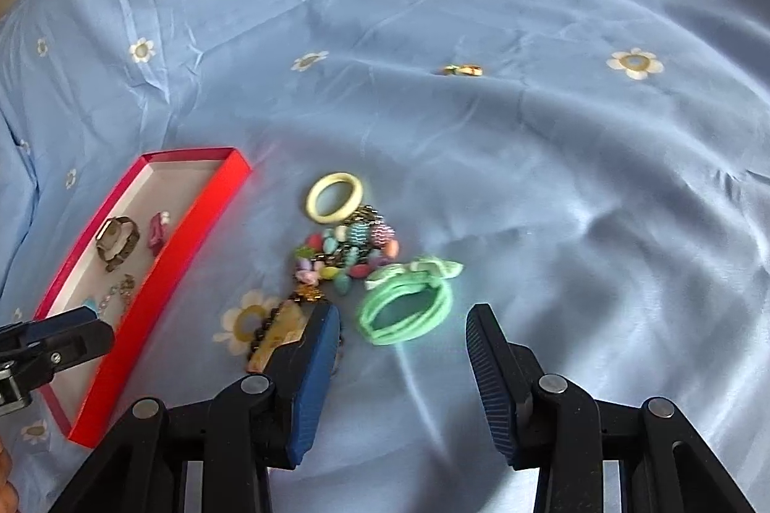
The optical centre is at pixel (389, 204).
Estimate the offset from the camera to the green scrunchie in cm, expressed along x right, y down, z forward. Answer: (-0.3, 3.2, 17.6)
